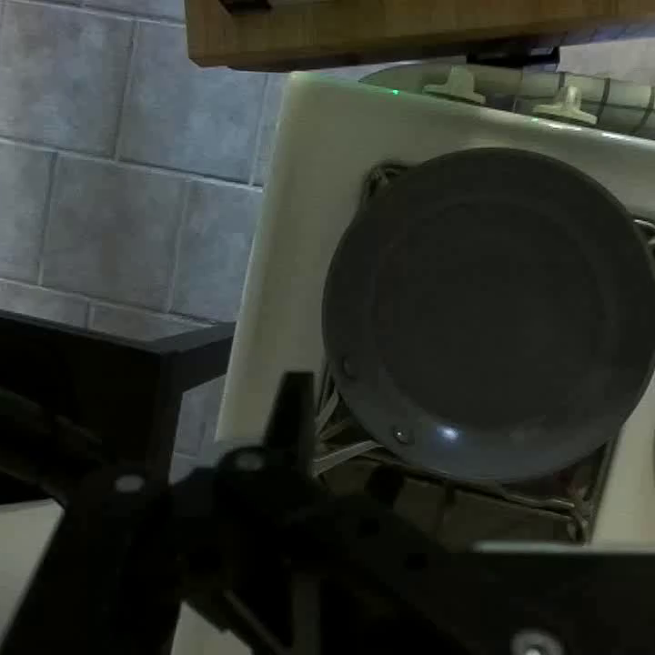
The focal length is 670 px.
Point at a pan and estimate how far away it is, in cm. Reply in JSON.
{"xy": [495, 301], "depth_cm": 45.2}
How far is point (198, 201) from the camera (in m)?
1.393
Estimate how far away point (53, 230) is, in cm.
144.4
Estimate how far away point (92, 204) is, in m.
1.426
